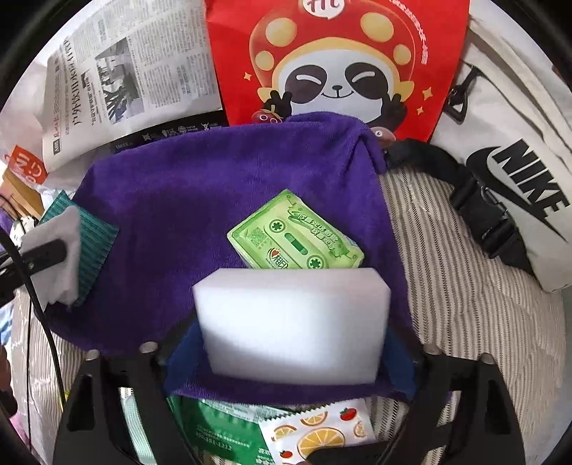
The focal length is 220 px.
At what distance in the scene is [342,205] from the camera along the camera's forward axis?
0.17m

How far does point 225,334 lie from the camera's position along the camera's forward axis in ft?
0.28

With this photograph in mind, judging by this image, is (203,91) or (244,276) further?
(203,91)

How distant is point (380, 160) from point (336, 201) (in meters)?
0.06

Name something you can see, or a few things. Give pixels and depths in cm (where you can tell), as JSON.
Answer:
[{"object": "purple towel", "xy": [200, 200], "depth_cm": 18.3}, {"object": "fruit-printed sachet", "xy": [318, 433]}, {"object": "green tissue pack", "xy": [295, 236], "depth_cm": 13.1}, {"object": "white sponge block", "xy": [291, 324], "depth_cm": 8.2}, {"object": "green packet", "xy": [222, 435]}]

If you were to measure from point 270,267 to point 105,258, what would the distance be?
0.17 metres

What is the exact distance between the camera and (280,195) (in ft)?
0.49

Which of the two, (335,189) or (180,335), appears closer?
(180,335)

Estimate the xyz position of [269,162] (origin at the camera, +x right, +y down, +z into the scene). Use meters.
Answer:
(-0.020, -0.075, 0.194)

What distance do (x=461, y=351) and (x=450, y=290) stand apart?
0.169 feet

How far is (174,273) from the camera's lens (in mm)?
152

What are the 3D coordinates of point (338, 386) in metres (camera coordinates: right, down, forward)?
(0.022, 0.066, 0.085)

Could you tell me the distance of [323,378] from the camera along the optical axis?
0.09m

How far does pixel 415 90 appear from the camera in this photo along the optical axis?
0.14 m

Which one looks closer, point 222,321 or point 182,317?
point 222,321

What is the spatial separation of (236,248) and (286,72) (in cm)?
15.9

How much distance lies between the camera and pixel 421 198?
0.606ft

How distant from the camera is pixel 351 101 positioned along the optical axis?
16.9 centimetres
